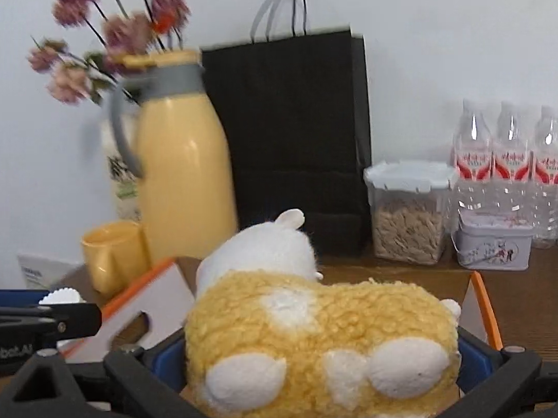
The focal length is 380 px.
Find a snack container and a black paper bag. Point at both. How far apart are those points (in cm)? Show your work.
Snack container: at (409, 193), depth ~ 48.8 cm
Black paper bag: at (289, 101), depth ~ 51.3 cm
Gap in the image plane ~ 20.8 cm
Depth gap = 51.3 - 48.8 = 2.5 cm
Distance = sqrt(gap in the image plane**2 + depth gap**2) = sqrt(20.8**2 + 2.5**2) = 20.9 cm
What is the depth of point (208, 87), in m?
0.546
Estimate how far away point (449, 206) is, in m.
0.503
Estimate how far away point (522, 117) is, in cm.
51.3
